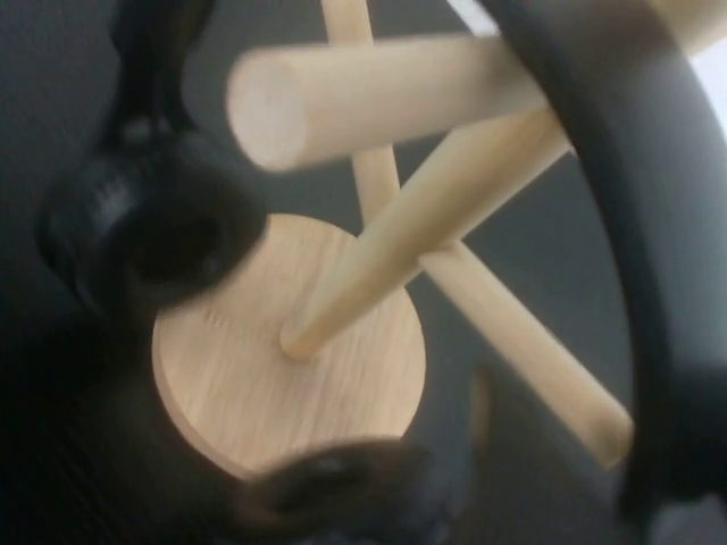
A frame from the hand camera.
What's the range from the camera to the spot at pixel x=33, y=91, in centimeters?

26.0 centimeters.

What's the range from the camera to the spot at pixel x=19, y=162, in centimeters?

24.3 centimeters.

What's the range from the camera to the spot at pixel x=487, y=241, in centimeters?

34.6 centimeters.

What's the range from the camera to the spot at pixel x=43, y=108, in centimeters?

25.8 centimeters.

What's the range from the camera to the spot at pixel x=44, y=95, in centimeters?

26.1 centimeters.

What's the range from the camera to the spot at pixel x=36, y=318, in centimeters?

21.9 centimeters.

